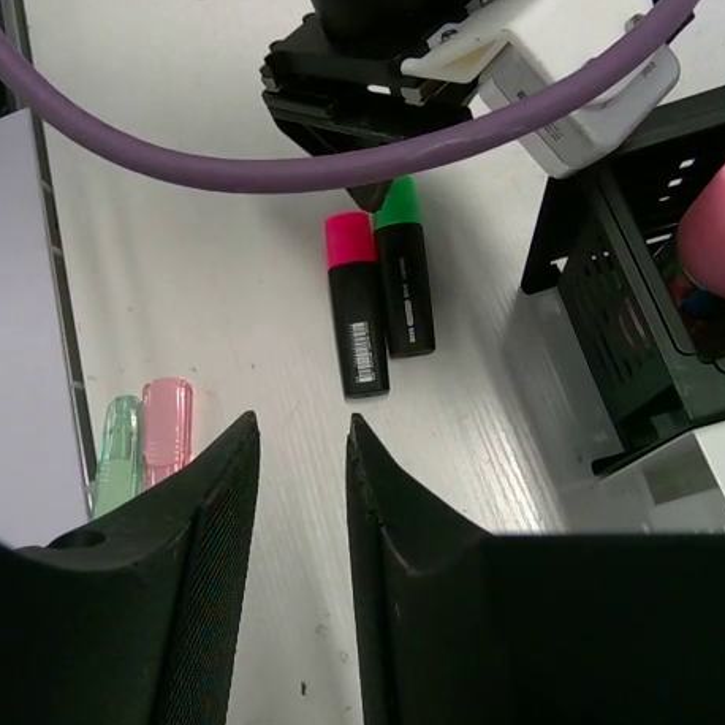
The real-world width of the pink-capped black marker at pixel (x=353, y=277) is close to 1.0 in.
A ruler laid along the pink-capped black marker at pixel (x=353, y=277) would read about 4.1 in.
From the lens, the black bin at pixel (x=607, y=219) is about 7.9 in away.
